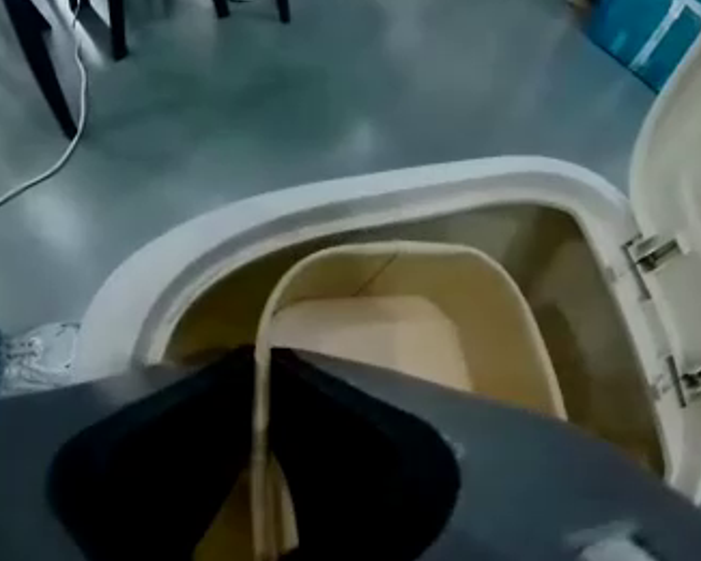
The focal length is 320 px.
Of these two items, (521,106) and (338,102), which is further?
(521,106)

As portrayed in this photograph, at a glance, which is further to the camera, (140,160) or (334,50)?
(334,50)

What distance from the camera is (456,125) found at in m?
0.796

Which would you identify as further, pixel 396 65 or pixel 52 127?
pixel 396 65

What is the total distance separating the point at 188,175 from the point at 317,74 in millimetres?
458

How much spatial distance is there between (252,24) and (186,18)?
0.234m

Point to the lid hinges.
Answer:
[699, 381]

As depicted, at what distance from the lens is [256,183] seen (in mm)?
619

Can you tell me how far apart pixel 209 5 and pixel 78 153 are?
0.721 metres

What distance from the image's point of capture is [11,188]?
0.460 meters

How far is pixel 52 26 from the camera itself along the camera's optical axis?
23.11 inches

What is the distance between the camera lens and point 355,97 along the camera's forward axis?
0.754 m

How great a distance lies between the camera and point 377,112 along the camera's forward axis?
2.467 ft

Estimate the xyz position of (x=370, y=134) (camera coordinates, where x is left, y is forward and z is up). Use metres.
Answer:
(-0.059, 0.724, 0.336)

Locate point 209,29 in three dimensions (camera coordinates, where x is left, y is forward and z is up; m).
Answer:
(0.401, 0.732, 0.759)

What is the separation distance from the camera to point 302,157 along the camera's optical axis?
0.662 m

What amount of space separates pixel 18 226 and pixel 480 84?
1277 mm

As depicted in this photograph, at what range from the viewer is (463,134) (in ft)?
2.592
